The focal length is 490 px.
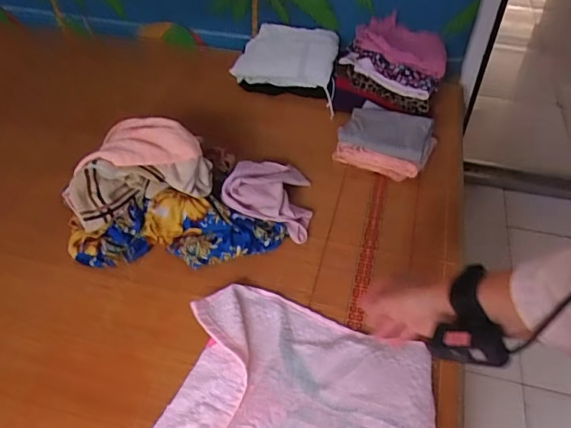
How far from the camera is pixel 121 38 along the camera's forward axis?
4.708 ft

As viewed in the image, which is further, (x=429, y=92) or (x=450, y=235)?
(x=429, y=92)

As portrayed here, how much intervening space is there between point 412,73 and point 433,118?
11.7cm

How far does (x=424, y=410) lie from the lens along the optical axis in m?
0.655

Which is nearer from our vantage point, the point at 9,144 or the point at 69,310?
the point at 69,310

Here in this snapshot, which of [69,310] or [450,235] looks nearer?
[69,310]

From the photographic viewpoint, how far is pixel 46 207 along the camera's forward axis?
3.110ft

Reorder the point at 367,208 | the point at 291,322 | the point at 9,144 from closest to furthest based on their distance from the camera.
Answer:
the point at 291,322, the point at 367,208, the point at 9,144

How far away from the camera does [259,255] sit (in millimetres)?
881

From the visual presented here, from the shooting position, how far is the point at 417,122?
1.097 m

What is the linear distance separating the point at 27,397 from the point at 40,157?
1.767 feet

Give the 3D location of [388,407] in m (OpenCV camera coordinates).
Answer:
(0.137, 0.257, 0.645)

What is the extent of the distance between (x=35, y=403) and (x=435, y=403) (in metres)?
0.568

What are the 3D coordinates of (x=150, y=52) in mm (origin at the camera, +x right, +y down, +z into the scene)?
(-381, -457, 1373)

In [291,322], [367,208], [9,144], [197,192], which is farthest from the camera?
[9,144]

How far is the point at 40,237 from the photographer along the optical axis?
90.7 centimetres

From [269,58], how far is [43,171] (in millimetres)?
573

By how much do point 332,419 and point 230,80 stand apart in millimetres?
912

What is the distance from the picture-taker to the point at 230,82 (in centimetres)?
127.8

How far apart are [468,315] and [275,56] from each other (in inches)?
34.48

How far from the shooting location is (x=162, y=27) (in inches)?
53.58

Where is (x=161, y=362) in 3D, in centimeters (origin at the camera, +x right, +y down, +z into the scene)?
(-19.1, 22.9, 74.7)

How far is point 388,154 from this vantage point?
1.050 metres
